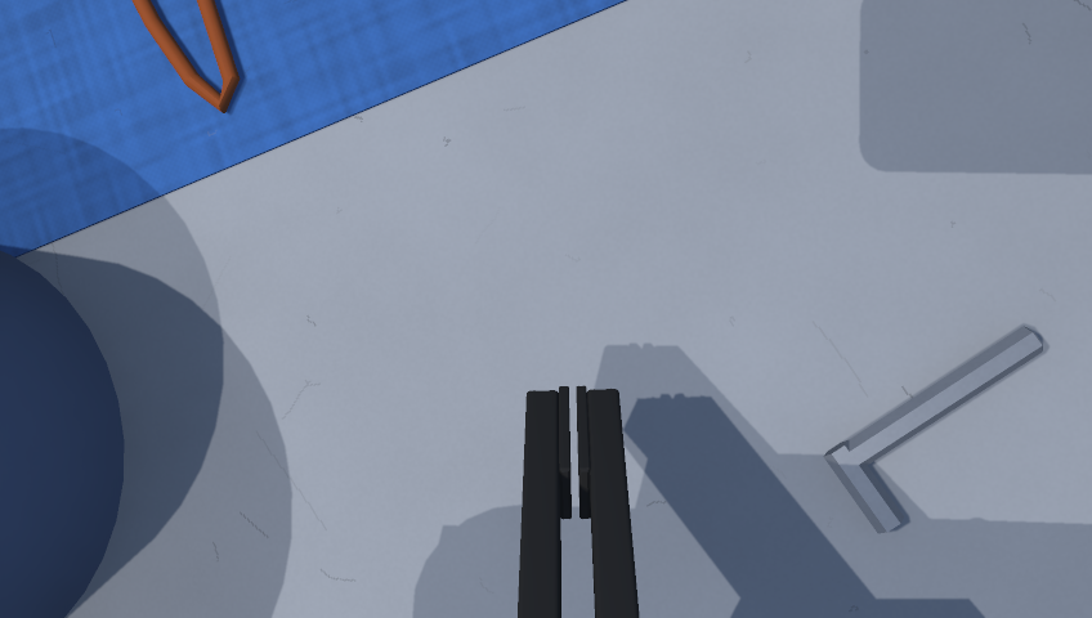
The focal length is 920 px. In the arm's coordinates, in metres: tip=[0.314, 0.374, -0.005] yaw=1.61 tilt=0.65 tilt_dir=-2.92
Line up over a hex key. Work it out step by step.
Hex key: pixel (918, 419)
Where the gripper would land, going straight down: (591, 400)
Error right in the picture ≈ 0.052 m
Error up in the picture ≈ -0.003 m
Picture right, in the arm's axes = (cos(yaw), sin(yaw)) = (cos(1.61), sin(1.61)) = (-0.039, 0.999)
Picture up, in the arm's axes = (-sin(yaw), cos(yaw)) = (-0.999, -0.039)
Move = error right × picture right + error up × picture up = 0.052 × (-0.039, 0.999) + (-0.003) × (-0.999, -0.039) = (0.001, 0.052) m
Target = tip + move = (0.314, 0.374) + (0.001, 0.052) = (0.315, 0.426) m
Length of the move = √(0.001² + 0.052²) = 0.052 m
Lined up before the move (within 0.02 m)? 0.052 ≥ 0.02, so no
